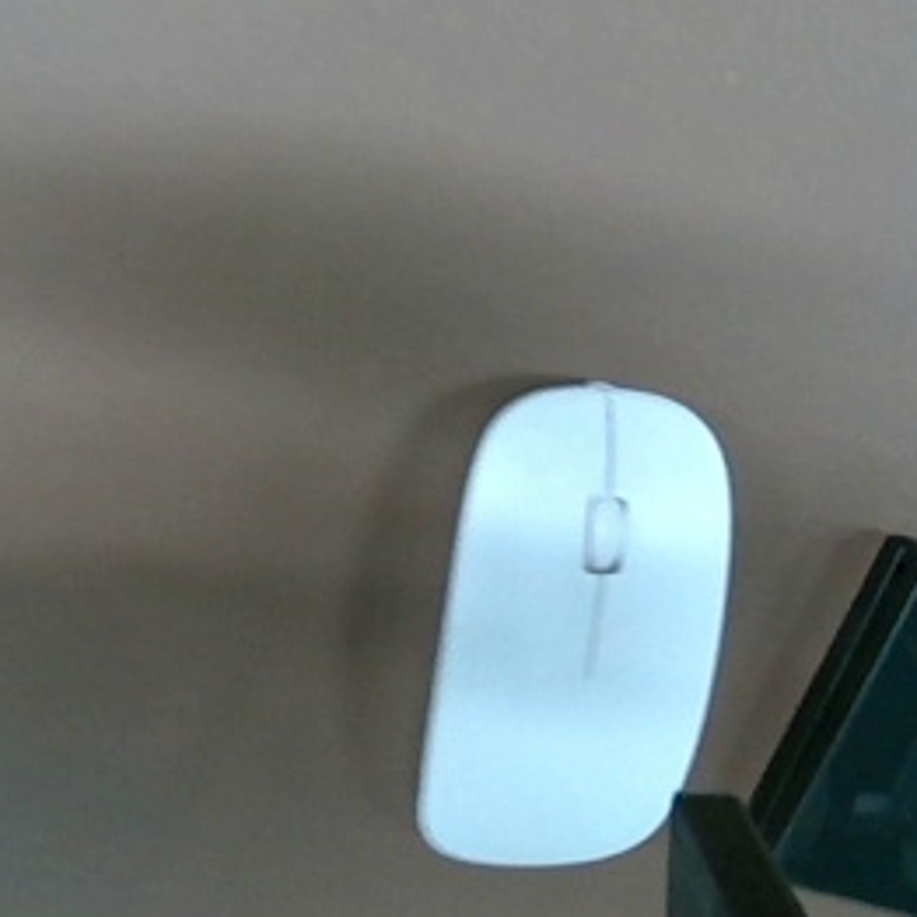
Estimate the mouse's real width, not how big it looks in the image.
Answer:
2 inches
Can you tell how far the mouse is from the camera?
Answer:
10 inches
